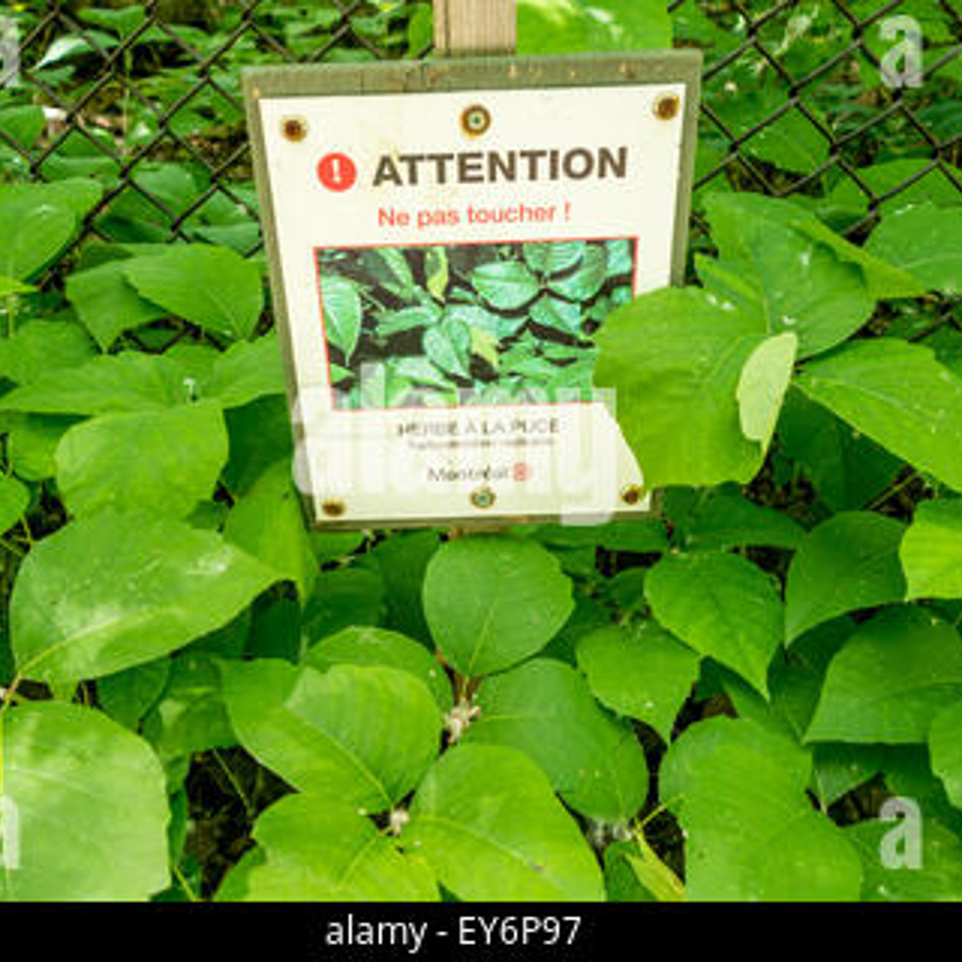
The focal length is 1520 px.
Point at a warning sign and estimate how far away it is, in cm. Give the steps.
Position in the image: (467, 275)
Endpoints: (413, 521), (509, 64)
Span in pixels = sqrt((509 - 413)**2 + (521 - 64)**2) = 467 px
True span ~ 27.6 cm
Distance from the camera = focal length * true span / span in pixels = 1520 * 27.6 / 467 = 89.8 cm
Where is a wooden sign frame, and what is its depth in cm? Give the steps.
Position in the image: (452, 85)
Endpoints: (296, 470), (572, 55)
Span in pixels = sqrt((572 - 296)**2 + (470 - 55)**2) = 498 px
True span ~ 27.7 cm
Distance from the camera = focal length * true span / span in pixels = 1520 * 27.7 / 498 = 84.5 cm
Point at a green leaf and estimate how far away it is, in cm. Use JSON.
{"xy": [7, 816], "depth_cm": 79.6}
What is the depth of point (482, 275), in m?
0.900
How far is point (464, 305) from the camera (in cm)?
91.0
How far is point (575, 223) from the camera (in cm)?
88.6
